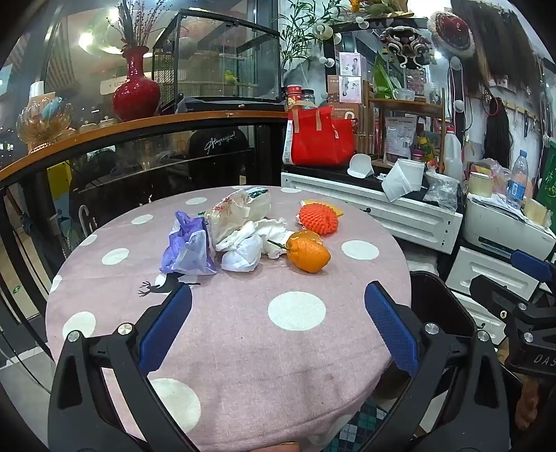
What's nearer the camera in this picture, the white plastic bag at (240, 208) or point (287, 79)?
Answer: Out of the white plastic bag at (240, 208) and point (287, 79), closest to the camera is the white plastic bag at (240, 208).
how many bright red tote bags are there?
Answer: there's one bright red tote bag.
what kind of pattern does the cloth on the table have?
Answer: it has white polka dots on a pale pinkish background.
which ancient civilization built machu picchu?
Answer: the inca built machu picchu in the 15th century.
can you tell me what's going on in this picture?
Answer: it shows a cluttered room with a cloth-covered table holding bunched-up bags and some orange items, with a red vase, a red bag and shelves of stuff behind it, and black gripper parts with square markers in front.
